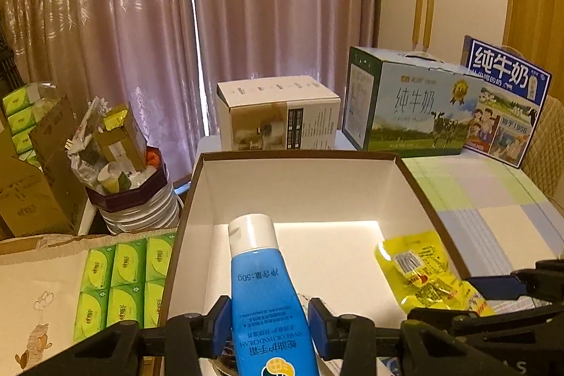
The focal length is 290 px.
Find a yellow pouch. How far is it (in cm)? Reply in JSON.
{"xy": [413, 261], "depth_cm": 17.4}
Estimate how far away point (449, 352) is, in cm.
7.1
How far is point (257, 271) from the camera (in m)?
0.142
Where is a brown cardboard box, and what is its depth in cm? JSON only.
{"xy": [34, 201], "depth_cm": 67.1}
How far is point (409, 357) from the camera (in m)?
0.072
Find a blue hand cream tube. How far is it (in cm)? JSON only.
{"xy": [271, 331], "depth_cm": 12.2}
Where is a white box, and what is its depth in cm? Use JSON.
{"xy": [280, 112], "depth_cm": 39.9}
